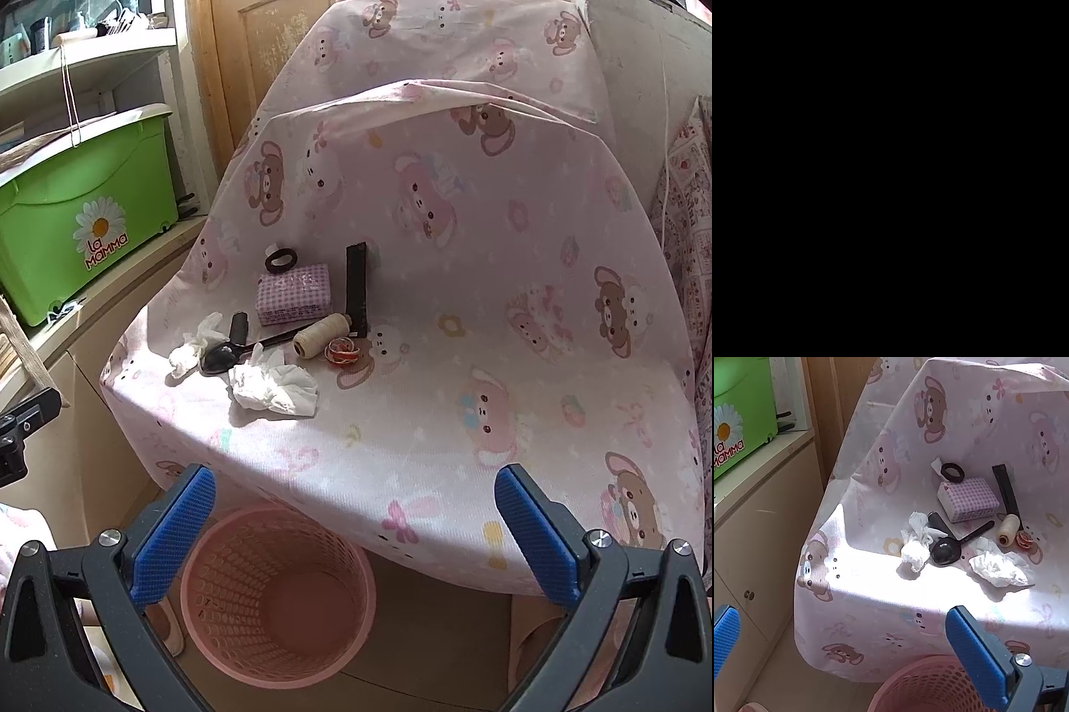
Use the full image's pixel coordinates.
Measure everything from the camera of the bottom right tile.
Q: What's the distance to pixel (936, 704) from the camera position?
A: 47.9 cm
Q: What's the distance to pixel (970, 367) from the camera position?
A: 26.5 cm
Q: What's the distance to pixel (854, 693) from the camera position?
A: 50.3 cm
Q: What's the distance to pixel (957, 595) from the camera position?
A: 23.2 cm
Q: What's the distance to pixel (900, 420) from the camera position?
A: 31.3 cm
